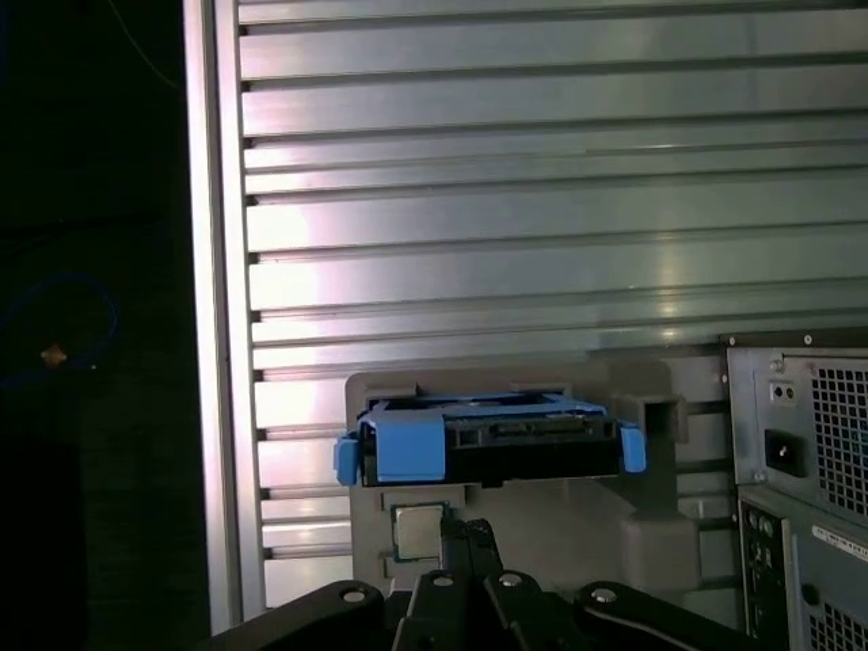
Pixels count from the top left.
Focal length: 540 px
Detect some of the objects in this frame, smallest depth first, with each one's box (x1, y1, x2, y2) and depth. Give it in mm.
- blue hard drive caddy: [334, 392, 647, 487], 207 mm
- metal computer case: [739, 487, 868, 651], 277 mm

